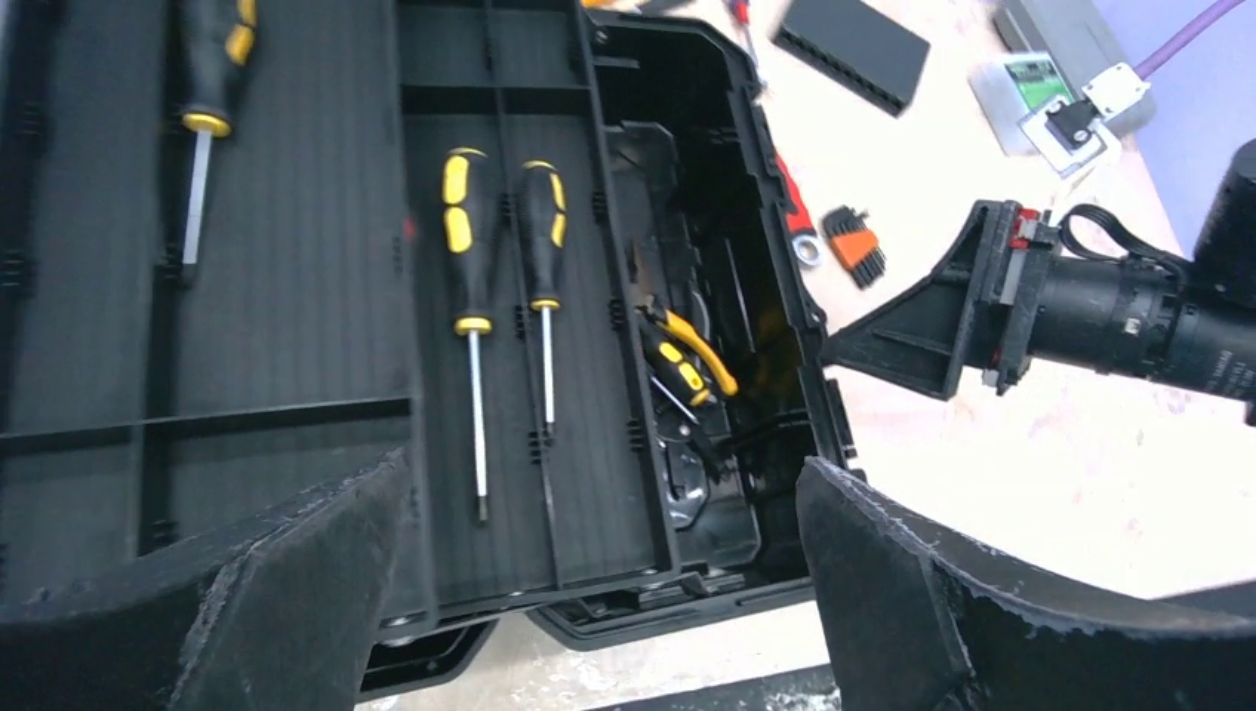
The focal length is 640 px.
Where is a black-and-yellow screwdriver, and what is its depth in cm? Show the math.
Location: (468, 196)
Opposite edges: (465, 147), (487, 472)
Apparent size = √((487 − 465)² + (472 − 147)²) = 326 px
True size ≈ 17.3 cm
Depth = focal length × true size / apparent size = 640 × 17.3 / 326 = 34.0 cm
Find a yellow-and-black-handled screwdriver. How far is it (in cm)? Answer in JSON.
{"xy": [233, 33], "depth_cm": 28.5}
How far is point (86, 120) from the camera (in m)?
0.27
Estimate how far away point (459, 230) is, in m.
0.33
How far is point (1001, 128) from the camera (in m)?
0.70
